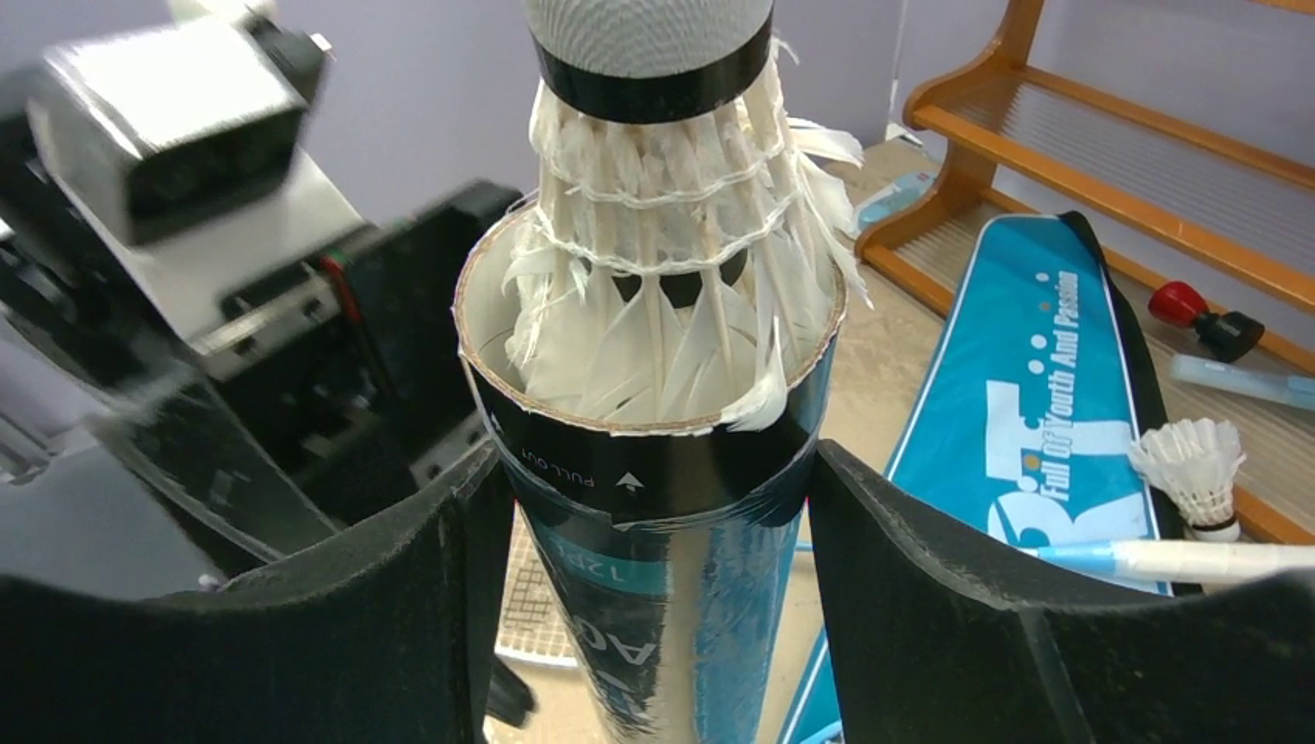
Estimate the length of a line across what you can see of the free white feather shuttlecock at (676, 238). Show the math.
True span ≈ 4.9 cm
Opposite edges: (517, 243), (836, 234)
Span in pixels = √((836 - 517)² + (243 - 234)²) = 319 px
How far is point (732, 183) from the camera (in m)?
0.08
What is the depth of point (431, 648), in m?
0.09
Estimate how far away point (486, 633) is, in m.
0.12
